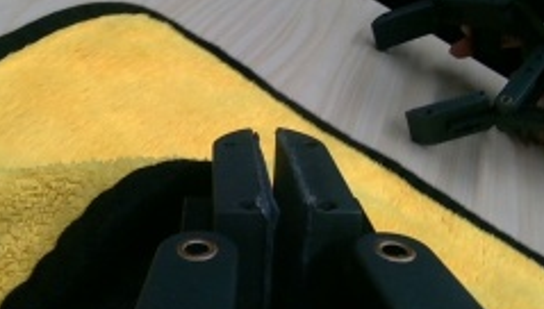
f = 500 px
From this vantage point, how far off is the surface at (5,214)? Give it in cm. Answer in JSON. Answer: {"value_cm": 12.6}
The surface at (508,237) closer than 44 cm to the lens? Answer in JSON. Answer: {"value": true}
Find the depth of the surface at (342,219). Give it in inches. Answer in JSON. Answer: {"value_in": 3.2}
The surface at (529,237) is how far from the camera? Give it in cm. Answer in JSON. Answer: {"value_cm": 27.0}
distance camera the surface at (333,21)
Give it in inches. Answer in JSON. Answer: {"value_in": 13.9}
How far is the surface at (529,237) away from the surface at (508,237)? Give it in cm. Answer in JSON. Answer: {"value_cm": 2.0}
